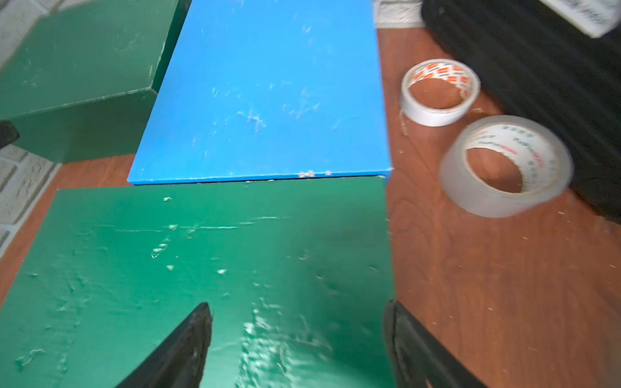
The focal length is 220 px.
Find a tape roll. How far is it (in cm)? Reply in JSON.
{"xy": [509, 135], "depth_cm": 24.7}
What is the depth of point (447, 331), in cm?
21.8
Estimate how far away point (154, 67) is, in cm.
27.7
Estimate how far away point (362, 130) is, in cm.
18.6
